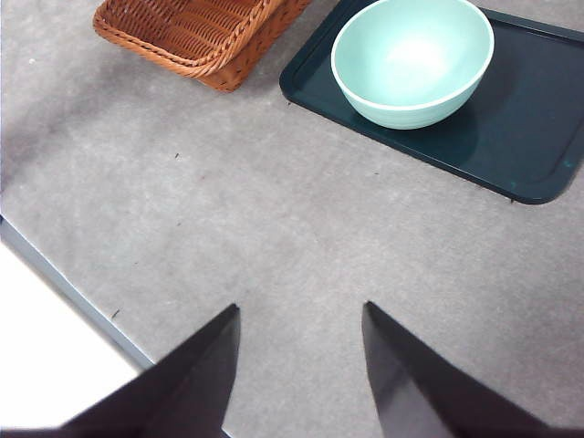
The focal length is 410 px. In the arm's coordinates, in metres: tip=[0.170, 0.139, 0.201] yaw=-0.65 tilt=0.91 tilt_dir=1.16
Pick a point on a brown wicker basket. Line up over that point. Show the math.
Brown wicker basket: at (225, 55)
Going straight down, the gripper lands at: (377, 388)
Gap right in the image ≈ -0.100 m
Gap up in the image ≈ 0.265 m
Image right, in the arm's axes = (cos(yaw), sin(yaw)) = (cos(-0.65), sin(-0.65)) = (0.796, -0.605)
Image up, in the arm's axes = (-sin(yaw), cos(yaw)) = (0.605, 0.796)
Move = gap right × image right + gap up × image up = -0.100 × (0.796, -0.605) + 0.265 × (0.605, 0.796) = (0.081, 0.271) m
Goal = tip + move = (0.170, 0.139) + (0.081, 0.271) = (0.251, 0.410) m
Length of the move = √(0.081² + 0.271²) = 0.283 m
Lined up to begin with (within 0.02 m)? 0.283 ≥ 0.02, so no
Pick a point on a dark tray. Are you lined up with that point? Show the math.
Dark tray: at (514, 140)
Going straight down, the gripper lands at: (377, 388)
Gap right in the image ≈ 0.122 m
Gap up in the image ≈ 0.175 m
Image right, in the arm's axes = (cos(yaw), sin(yaw)) = (cos(-0.65), sin(-0.65)) = (0.796, -0.605)
Image up, in the arm's axes = (-sin(yaw), cos(yaw)) = (0.605, 0.796)
Move = gap right × image right + gap up × image up = 0.122 × (0.796, -0.605) + 0.175 × (0.605, 0.796) = (0.203, 0.065) m
Goal = tip + move = (0.170, 0.139) + (0.203, 0.065) = (0.373, 0.204) m
Length of the move = √(0.203² + 0.065²) = 0.213 m
Lined up (within 0.02 m)? 0.213 ≥ 0.02, so no
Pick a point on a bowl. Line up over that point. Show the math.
Bowl: at (411, 59)
Going straight down, the gripper lands at: (377, 388)
Gap right in the image ≈ 0.055 m
Gap up in the image ≈ 0.271 m
Image right, in the arm's axes = (cos(yaw), sin(yaw)) = (cos(-0.65), sin(-0.65)) = (0.796, -0.605)
Image up, in the arm's axes = (-sin(yaw), cos(yaw)) = (0.605, 0.796)
Move = gap right × image right + gap up × image up = 0.055 × (0.796, -0.605) + 0.271 × (0.605, 0.796) = (0.208, 0.182) m
Goal = tip + move = (0.170, 0.139) + (0.208, 0.182) = (0.378, 0.321) m
Length of the move = √(0.208² + 0.182²) = 0.276 m
Lined up to begin with (within 0.02 m)? 0.276 ≥ 0.02, so no
